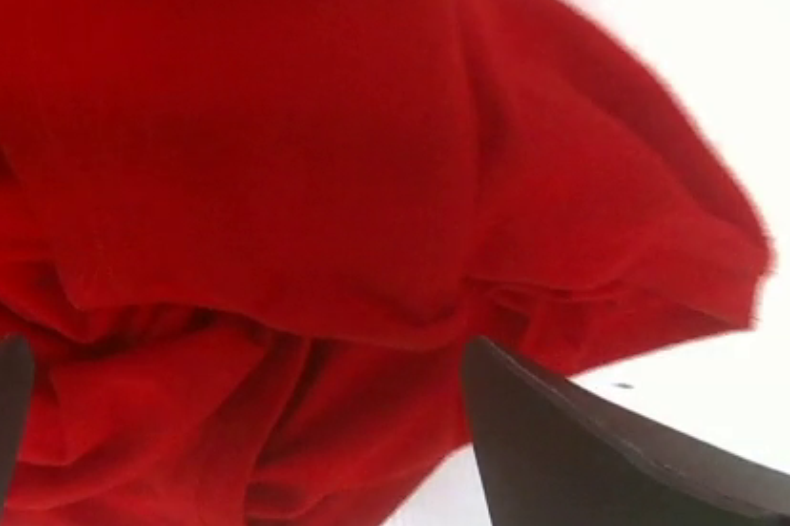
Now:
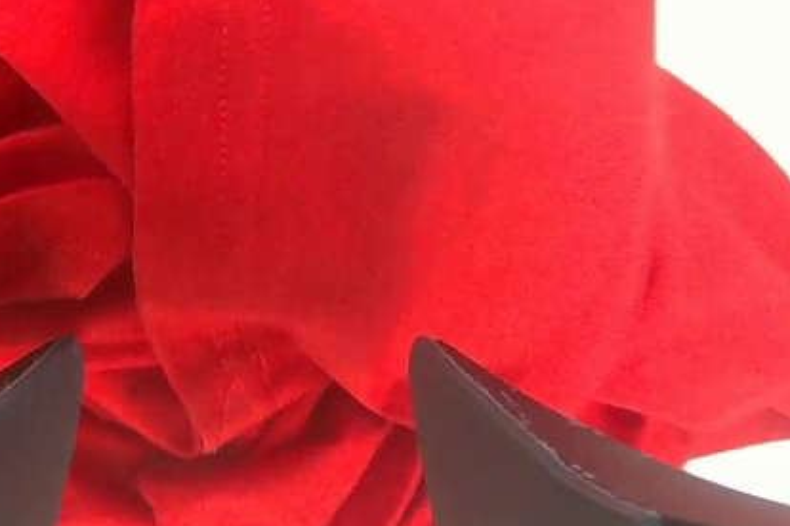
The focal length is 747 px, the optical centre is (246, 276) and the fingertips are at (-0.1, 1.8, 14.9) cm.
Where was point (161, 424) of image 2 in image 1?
[58, 314]
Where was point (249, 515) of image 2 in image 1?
[142, 395]
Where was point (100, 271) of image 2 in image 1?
out of view
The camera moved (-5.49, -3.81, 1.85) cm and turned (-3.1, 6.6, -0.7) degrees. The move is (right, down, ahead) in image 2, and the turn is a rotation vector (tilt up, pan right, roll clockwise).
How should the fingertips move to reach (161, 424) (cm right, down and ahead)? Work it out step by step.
Match in image 1: (58, 314)
Lens distortion: small
Without the rotation = (58, 314) rotated by (3.1, -6.6, 0.7) degrees = (-37, 271)
Parallax in x = -37 - 161 = -198 px
Pixels from centre = -37 - 246 = -283 px
Depth = (focal length * move right - pixels from centre * move ahead) / parallax = (747 * (-5.49) - (-283) * 1.85) / (-198) = (-4101.03 - (-523.55)) / (-198) = -3577.48 / (-198) = 18.1 cm
Right of the camera = (x - centre x) * depth / focal length = (161 - 246) * 18.1 / 747 = -2.1 cm
Down from the camera = (y - centre y) * depth / focal length = (424 - 276) * 18.1 / 747 = 3.6 cm
From the fingertips = (right, down, depth) - fingertips = (-2.1, 3.6, 18.1) - (-0.1, 1.8, 14.9) = (-2.0, 1.8, 3.2) cm
Is that point where the fingertips would close? no
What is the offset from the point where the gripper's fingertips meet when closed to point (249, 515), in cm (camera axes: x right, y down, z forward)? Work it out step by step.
Match in image 1: (142, 395)
Lens distortion: small
Without the rotation = (142, 395) rotated by (3.1, -6.6, 0.7) degrees = (52, 354)
Parallax in x = 52 - 249 = -197 px
Pixels from centre = 52 - 246 = -194 px
Depth = (focal length * move right - pixels from centre * move ahead) / parallax = (747 * (-5.49) - (-194) * 1.85) / (-197) = (-4101.03 - (-358.9)) / (-197) = -3742.13 / (-197) = 19.0 cm
Right of the camera = (x - centre x) * depth / focal length = (249 - 246) * 19.0 / 747 = 0.1 cm
Down from the camera = (y - centre y) * depth / focal length = (515 - 276) * 19.0 / 747 = 6.1 cm
From the fingertips = (right, down, depth) - fingertips = (0.1, 6.1, 19.0) - (-0.1, 1.8, 14.9) = (0.2, 4.3, 4.1) cm
Is that point where the fingertips would close? no
